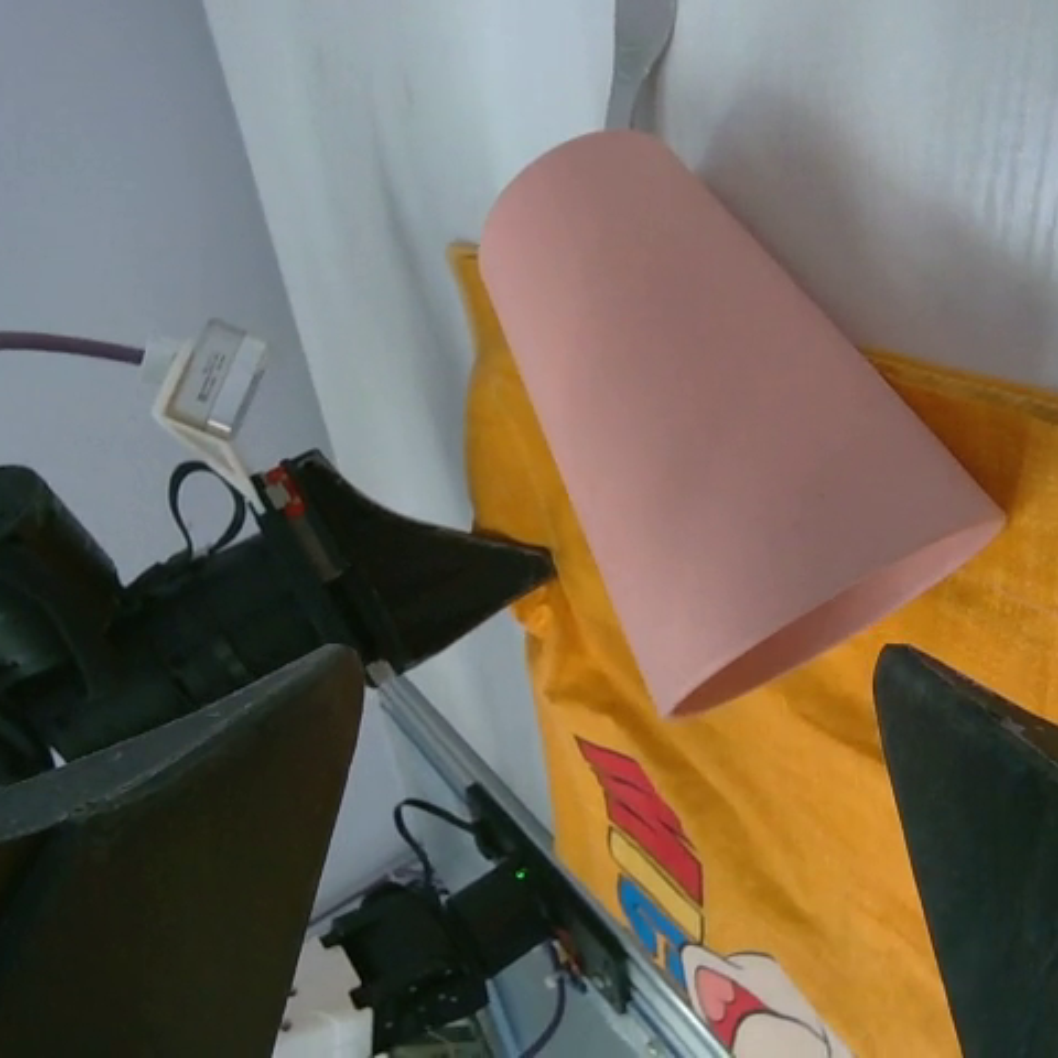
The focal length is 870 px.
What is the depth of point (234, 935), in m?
0.100
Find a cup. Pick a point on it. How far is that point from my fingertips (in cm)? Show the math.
Where the fingertips would meet: pixel (617, 653), depth ≈ 14.9 cm
Cup: pixel (706, 463), depth ≈ 17.1 cm
Ahead = object depth − fingertip depth = 17.1 − 14.9 = 2.2 cm
Right of the fingertips ≈ 1.7 cm
Down from the fingertips ≈ -3.4 cm
Straight-line distance = √(ahead² + right² + down²) = √(2.2² + 1.7² + (-3.4)²) = 4.4 cm
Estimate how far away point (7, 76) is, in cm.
51.0
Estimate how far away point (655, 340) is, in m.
0.182
